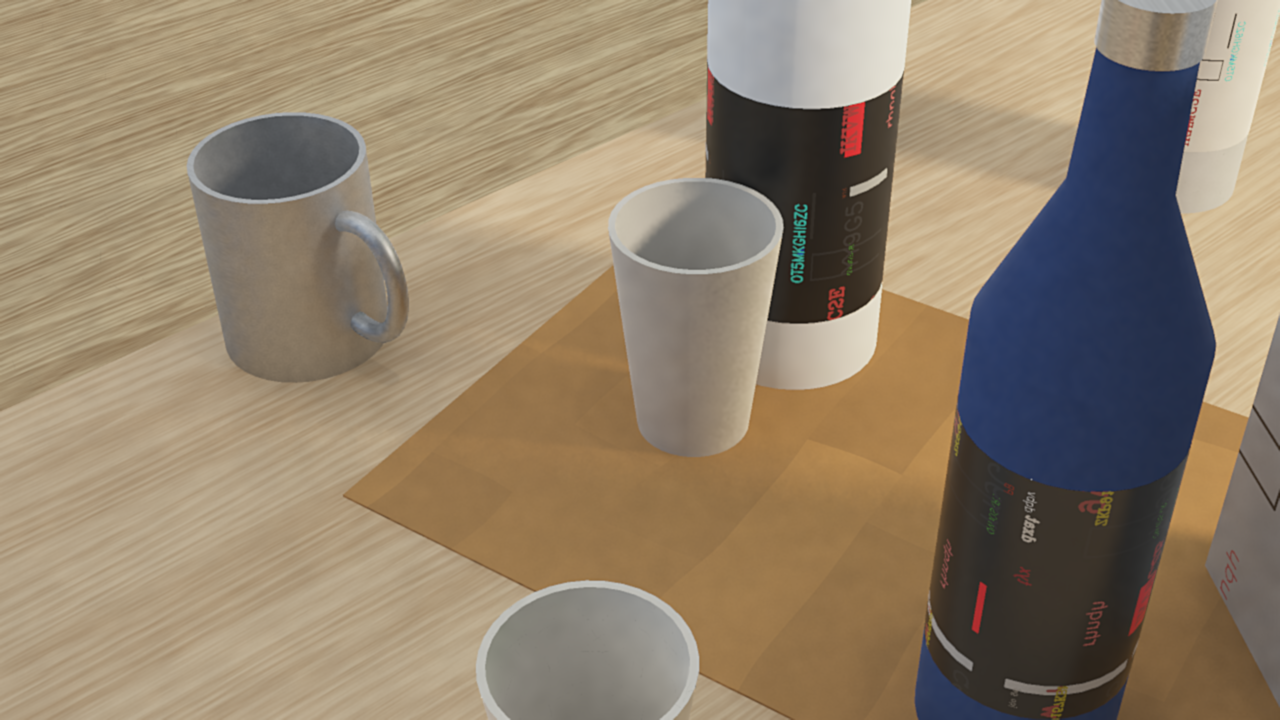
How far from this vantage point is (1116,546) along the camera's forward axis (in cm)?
51.1

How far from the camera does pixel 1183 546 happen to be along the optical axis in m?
0.685

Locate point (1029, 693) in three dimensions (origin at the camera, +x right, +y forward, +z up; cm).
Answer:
(13.6, 55.5, -11.7)

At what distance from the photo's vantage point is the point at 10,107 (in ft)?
7.518

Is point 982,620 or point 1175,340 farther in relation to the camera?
point 982,620

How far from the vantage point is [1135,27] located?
42.5 centimetres

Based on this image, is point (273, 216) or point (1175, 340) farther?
point (273, 216)

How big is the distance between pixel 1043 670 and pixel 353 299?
0.383 meters

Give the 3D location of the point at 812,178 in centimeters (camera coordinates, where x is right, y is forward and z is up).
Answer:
(7.6, 69.8, 8.0)

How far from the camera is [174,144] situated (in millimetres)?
2203

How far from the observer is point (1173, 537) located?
0.690m

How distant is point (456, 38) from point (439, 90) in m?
0.166

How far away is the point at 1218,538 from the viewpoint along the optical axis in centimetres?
66.0

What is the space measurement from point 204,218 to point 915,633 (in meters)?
0.375

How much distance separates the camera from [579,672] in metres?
0.568

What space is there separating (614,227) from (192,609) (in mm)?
241

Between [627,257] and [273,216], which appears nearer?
[627,257]

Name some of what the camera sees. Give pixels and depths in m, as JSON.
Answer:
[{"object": "cup", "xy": [694, 311], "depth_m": 0.671}, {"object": "mug", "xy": [295, 248], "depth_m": 0.736}]
